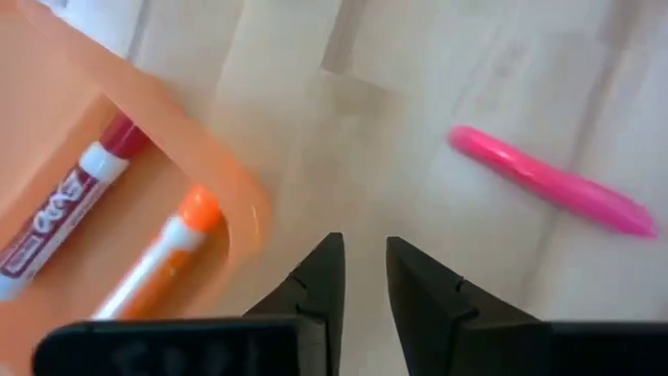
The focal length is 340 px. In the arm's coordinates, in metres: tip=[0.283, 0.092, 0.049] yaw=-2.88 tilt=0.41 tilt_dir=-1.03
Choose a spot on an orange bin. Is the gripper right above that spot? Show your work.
Orange bin: pixel (157, 125)
Going straight down, the gripper lands at: (371, 236)
Error right in the image ≈ -0.103 m
Error up in the image ≈ 0.052 m
Image right, in the arm's axes = (cos(yaw), sin(yaw)) = (cos(-2.88), sin(-2.88)) = (-0.966, -0.259)
Image up, in the arm's axes = (-sin(yaw), cos(yaw)) = (0.259, -0.966)
Move = error right · image right + error up · image up = -0.103 · (-0.966, -0.259) + 0.052 · (0.259, -0.966) = (0.113, -0.024) m
New position = tip + move = (0.283, 0.092) + (0.113, -0.024) = (0.396, 0.068) m
Length of the move = √(0.113² + (-0.024)²) = 0.116 m
Lined up (within 0.02 m)? 0.116 ≥ 0.02, so no
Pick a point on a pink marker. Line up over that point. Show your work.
Pink marker: pixel (553, 195)
Going straight down, the gripper lands at: (371, 236)
Error right in the image ≈ 0.077 m
Error up in the image ≈ 0.018 m
Image right, in the arm's axes = (cos(yaw), sin(yaw)) = (cos(-2.88), sin(-2.88)) = (-0.966, -0.259)
Image up, in the arm's axes = (-sin(yaw), cos(yaw)) = (0.259, -0.966)
Move = error right · image right + error up · image up = 0.077 · (-0.966, -0.259) + 0.018 · (0.259, -0.966) = (-0.070, -0.037) m
New position = tip + move = (0.283, 0.092) + (-0.070, -0.037) = (0.213, 0.055) m
Length of the move = √((-0.070)² + (-0.037)²) = 0.079 m
Lined up before the move (within 0.02 m)? 0.079 ≥ 0.02, so no
